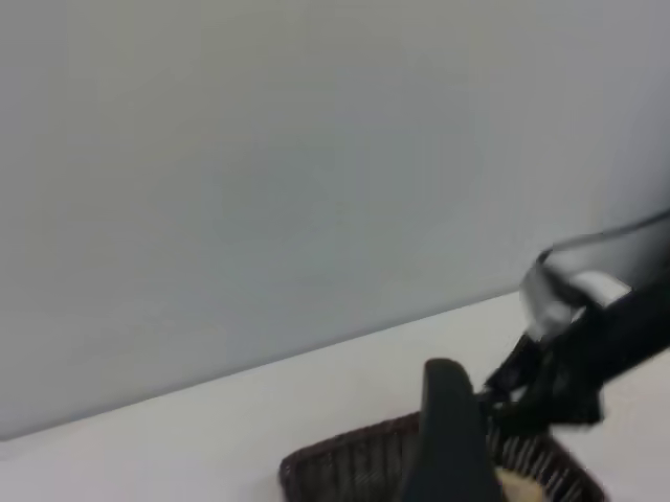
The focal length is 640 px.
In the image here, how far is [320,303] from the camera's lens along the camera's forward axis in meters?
0.996

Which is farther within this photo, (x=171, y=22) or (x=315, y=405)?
(x=315, y=405)

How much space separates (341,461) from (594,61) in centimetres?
68.3

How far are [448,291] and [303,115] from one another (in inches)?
18.18

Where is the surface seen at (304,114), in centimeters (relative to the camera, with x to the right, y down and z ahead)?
(-4.7, -17.9, 79.4)

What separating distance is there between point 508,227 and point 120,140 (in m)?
0.648

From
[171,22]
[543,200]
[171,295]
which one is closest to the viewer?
[171,22]

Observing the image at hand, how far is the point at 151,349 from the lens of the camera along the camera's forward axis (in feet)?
2.956

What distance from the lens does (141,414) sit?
35.69 inches

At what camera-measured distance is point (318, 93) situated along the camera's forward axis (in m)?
0.787

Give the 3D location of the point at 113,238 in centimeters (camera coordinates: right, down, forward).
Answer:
(-27.6, -2.4, 77.9)

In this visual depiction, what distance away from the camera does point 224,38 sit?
70.2 cm

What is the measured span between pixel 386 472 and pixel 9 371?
1.610ft

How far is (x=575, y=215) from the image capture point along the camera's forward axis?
114.6cm

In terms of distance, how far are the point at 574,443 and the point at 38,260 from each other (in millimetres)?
705

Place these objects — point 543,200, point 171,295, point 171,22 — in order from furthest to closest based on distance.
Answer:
point 543,200 > point 171,295 > point 171,22

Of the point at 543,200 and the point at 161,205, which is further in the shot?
the point at 543,200

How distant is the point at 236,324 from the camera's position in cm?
94.3

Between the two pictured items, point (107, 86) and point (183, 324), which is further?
point (183, 324)

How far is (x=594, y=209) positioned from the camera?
1160mm

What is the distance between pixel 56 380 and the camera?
86.0 centimetres

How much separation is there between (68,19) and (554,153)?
0.727 meters

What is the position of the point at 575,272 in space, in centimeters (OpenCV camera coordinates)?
(45.1, 2.7, 124.9)
